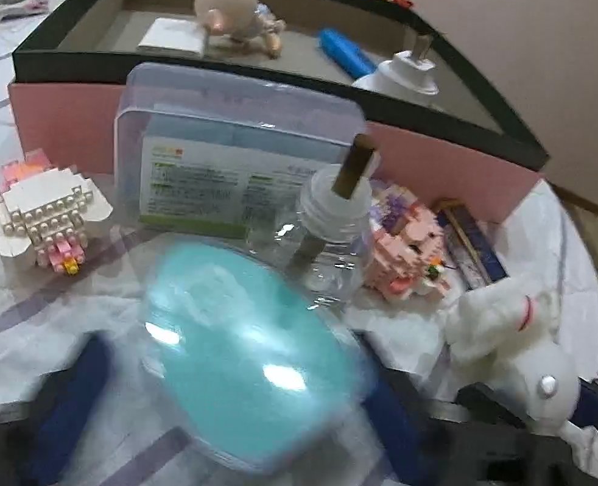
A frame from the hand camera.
Input: between the spot at (35, 371) and the spot at (305, 30) which is further from camera
Output: the spot at (305, 30)
Input: what is the distance from camera to the spot at (202, 173) minus the distance to the spot at (158, 444)
Give it in inches.
Output: approximately 1.0 inches
Input: Tell me if the spot at (299, 42) is nearer to the camera than 7 inches.
Output: no
Input: What is the depth value of the spot at (315, 428), in inches?
Output: approximately 3.4 inches
Input: Is distance camera to the spot at (35, 150) smaller than 10 inches?
Output: yes
